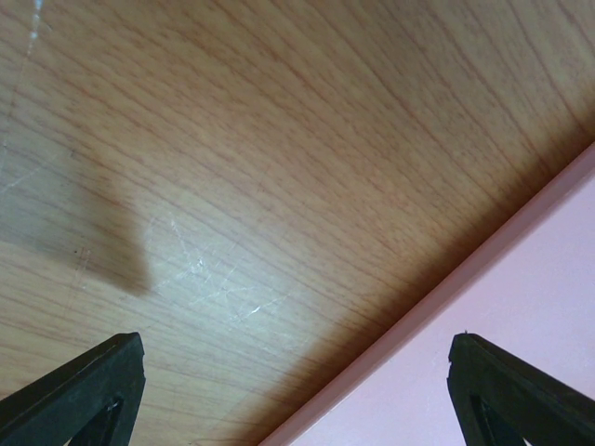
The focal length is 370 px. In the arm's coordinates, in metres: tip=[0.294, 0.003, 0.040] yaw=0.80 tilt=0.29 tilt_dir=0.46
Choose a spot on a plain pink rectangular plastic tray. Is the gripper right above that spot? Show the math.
Plain pink rectangular plastic tray: at (522, 293)
Going straight down, the gripper lands at: (273, 288)
Offset right in the image: about 0.104 m
Offset up in the image: about -0.023 m
Image right, in the arm's axes = (cos(yaw), sin(yaw)) = (cos(0.80), sin(0.80)) = (0.697, 0.717)
Image up, in the arm's axes = (-sin(yaw), cos(yaw)) = (-0.717, 0.697)
Move = offset right * image right + offset up * image up = 0.104 * (0.697, 0.717) + (-0.023) * (-0.717, 0.697) = (0.089, 0.059) m
New position = tip + move = (0.294, 0.003) + (0.089, 0.059) = (0.383, 0.062) m
Length of the move = sqrt(0.089^2 + 0.059^2) = 0.107 m
Lined up (within 0.02 m)? 0.107 >= 0.02, so no
